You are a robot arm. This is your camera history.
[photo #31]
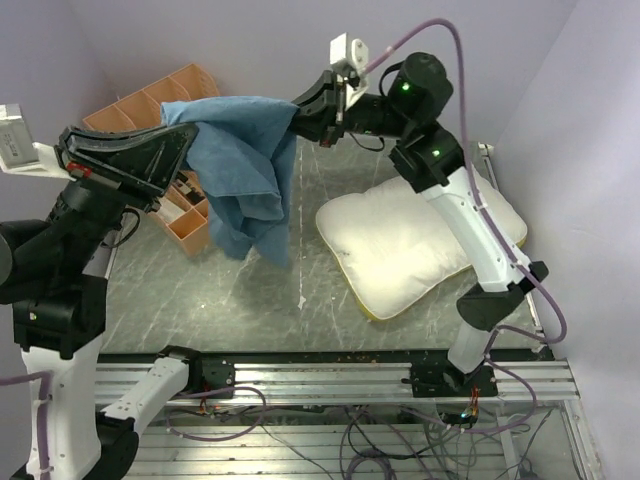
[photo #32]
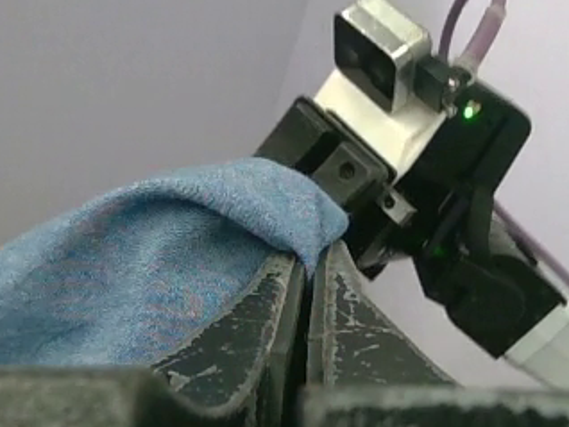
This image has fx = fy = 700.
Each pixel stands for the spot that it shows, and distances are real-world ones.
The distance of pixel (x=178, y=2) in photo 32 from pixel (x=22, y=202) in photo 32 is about 12.4 in.
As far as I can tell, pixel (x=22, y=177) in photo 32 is 34.1 in from the camera.
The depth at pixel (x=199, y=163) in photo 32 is 42.2 in.
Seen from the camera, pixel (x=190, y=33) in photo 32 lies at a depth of 36.7 in.
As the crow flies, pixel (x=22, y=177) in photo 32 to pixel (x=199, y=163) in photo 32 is 11.0 in.
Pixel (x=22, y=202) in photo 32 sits 34.9 in from the camera.
